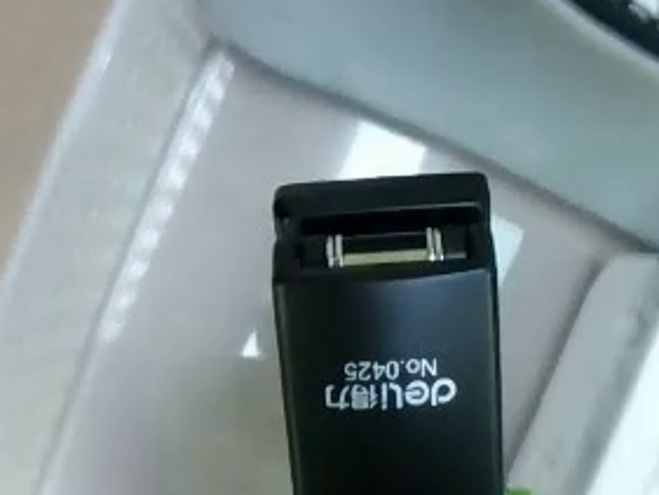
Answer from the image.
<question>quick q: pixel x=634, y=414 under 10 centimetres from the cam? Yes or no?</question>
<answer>no</answer>
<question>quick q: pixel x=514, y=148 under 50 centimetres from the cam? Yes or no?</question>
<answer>yes</answer>
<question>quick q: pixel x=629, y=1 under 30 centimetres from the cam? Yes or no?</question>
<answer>yes</answer>
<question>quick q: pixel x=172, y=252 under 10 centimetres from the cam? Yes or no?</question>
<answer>no</answer>
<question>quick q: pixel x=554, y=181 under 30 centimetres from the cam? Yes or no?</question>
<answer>yes</answer>
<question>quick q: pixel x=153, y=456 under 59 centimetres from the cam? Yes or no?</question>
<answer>yes</answer>
